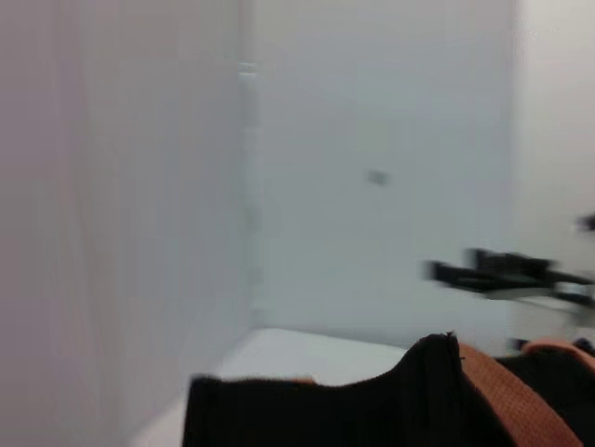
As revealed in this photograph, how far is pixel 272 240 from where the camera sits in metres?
0.95

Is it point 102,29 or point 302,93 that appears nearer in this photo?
point 102,29

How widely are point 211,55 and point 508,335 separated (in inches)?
23.90

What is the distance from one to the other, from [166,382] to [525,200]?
57.3cm

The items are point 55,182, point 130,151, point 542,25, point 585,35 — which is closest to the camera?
point 55,182

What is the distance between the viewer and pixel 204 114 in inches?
27.22

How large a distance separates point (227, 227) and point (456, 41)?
43.2 cm

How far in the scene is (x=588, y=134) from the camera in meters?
1.69

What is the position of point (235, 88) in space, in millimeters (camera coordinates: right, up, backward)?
(-75, 186, -767)

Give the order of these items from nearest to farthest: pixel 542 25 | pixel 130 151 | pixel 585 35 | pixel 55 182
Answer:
pixel 55 182 < pixel 130 151 < pixel 542 25 < pixel 585 35

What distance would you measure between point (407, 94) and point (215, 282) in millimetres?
407

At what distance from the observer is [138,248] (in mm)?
581

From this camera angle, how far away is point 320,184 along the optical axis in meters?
0.92

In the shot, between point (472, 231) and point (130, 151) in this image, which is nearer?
point (130, 151)

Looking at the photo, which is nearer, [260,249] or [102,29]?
[102,29]

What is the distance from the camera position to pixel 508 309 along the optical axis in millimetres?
883

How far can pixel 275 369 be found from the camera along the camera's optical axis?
833 millimetres

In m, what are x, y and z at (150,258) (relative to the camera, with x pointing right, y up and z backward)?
(-0.149, -0.034, -0.600)

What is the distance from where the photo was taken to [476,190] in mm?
866

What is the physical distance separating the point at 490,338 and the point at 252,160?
0.46 metres

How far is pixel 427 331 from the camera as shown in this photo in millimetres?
916

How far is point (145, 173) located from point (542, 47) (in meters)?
0.59

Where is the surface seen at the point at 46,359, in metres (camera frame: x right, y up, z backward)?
(-0.203, -0.111, -0.472)
